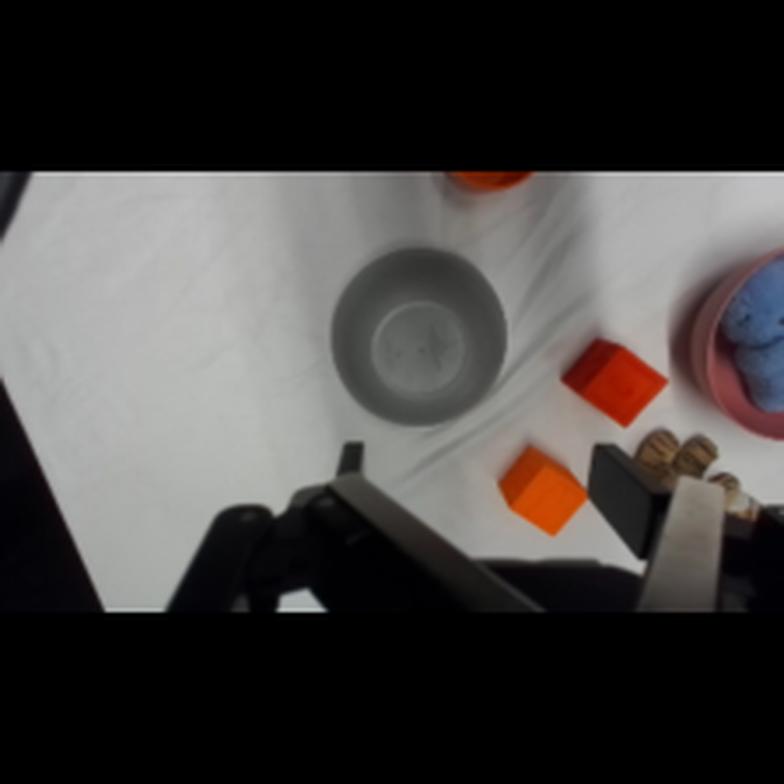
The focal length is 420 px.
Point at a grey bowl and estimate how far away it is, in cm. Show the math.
Location: (418, 337)
Opposite edges: (357, 399), (481, 276)
Size in the image = √((481 − 357)² + (399 − 276)²) = 175 px
Actual size ≈ 16.4 cm
Depth = focal length × actual size / size in the image = 420 × 16.4 / 175 = 39.4 cm
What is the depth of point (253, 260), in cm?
41.1
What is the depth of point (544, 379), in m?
0.435
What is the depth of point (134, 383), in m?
0.442
